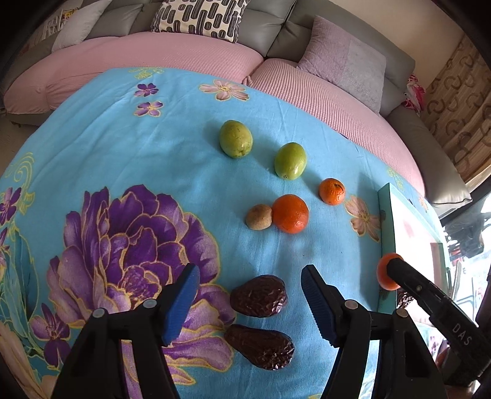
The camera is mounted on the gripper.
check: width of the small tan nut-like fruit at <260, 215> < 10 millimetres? Nope
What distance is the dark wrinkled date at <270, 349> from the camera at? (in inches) ~4.3 inches
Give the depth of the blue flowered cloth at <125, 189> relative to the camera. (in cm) ~14.7 centimetres
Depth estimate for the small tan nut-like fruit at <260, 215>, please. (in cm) ~16.8 centimetres
